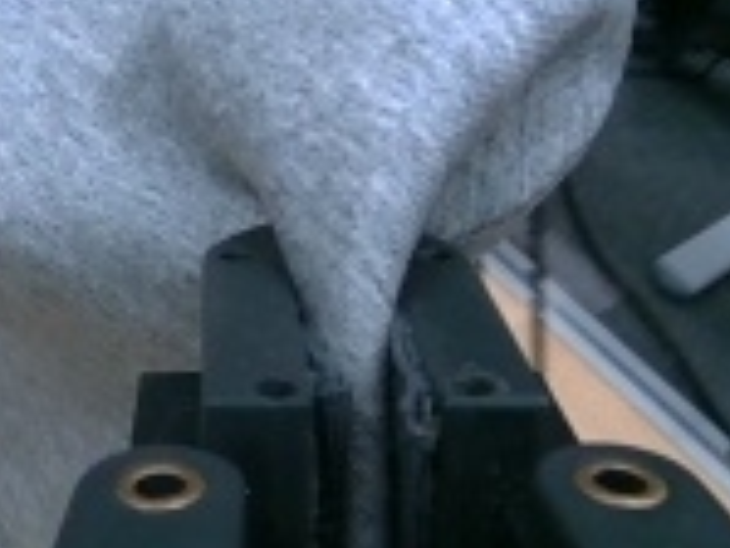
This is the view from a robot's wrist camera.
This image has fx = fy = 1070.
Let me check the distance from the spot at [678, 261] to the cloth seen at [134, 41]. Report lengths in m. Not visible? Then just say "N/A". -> 1.468 metres
